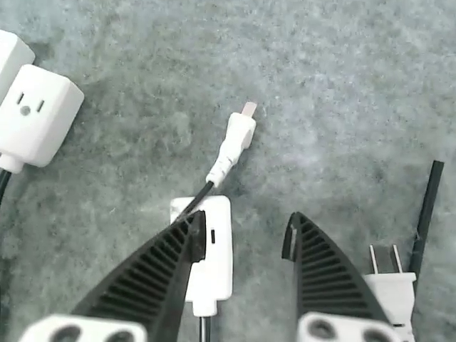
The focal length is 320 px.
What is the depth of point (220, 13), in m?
0.204
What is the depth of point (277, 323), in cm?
16.3
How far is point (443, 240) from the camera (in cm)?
17.3
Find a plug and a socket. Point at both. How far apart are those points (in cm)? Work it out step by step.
Plug: pixel (388, 286), depth ~ 15.7 cm
Socket: pixel (35, 115), depth ~ 17.2 cm
Gap in the image plane ~ 20.0 cm
Depth gap = 17.2 - 15.7 = 1.5 cm
Straight-line distance = sqrt(gap in the image plane**2 + depth gap**2) = sqrt(20.0**2 + 1.5**2) = 20.1 cm
